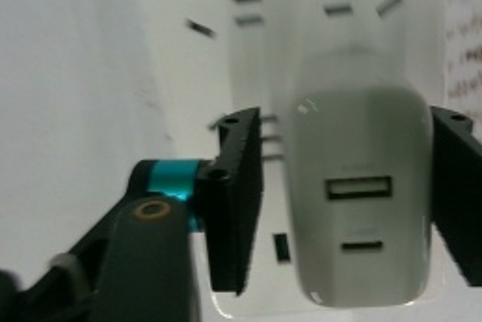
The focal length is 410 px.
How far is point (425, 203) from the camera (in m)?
0.09
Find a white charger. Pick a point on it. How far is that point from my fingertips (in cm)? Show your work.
Where the fingertips would meet: pixel (332, 164), depth ≈ 11.2 cm
White charger: pixel (354, 118), depth ≈ 8.7 cm
Forward = object depth - fingertip depth = 8.7 - 11.2 = -2.5 cm
Right of the fingertips ≈ 0.3 cm
Down from the fingertips ≈ -1.1 cm
Total distance = √(forward² + right² + down²) = √((-2.5)² + 0.3² + (-1.1)²) = 2.7 cm
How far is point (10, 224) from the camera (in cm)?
17.2
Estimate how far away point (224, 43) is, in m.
0.12
